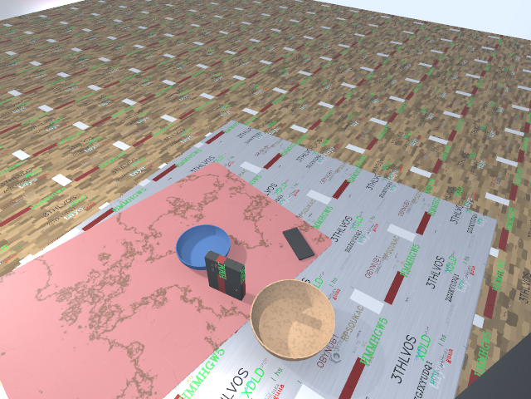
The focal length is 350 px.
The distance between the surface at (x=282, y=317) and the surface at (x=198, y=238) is 20.7 centimetres.
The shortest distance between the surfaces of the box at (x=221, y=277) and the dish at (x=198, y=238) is 1.6 centimetres.
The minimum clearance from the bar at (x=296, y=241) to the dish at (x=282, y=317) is 7.0 centimetres.
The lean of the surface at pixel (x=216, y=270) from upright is 0°.
